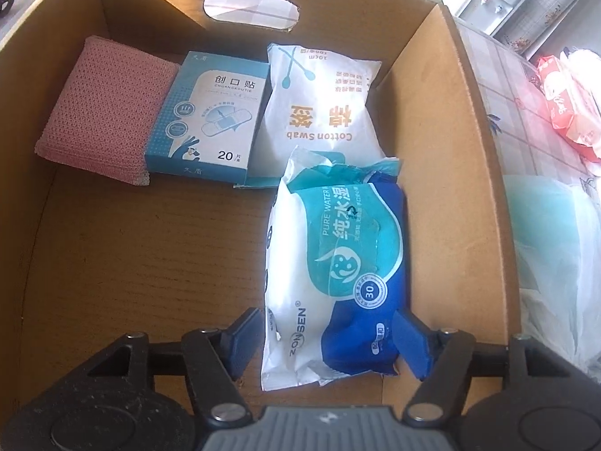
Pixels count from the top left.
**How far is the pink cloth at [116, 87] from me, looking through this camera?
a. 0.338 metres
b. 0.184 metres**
b. 0.184 metres

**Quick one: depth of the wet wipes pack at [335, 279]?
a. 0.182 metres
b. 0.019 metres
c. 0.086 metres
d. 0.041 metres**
a. 0.182 metres

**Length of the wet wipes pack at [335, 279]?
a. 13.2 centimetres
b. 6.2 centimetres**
a. 13.2 centimetres

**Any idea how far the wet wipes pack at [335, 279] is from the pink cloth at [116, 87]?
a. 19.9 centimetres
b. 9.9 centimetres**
a. 19.9 centimetres

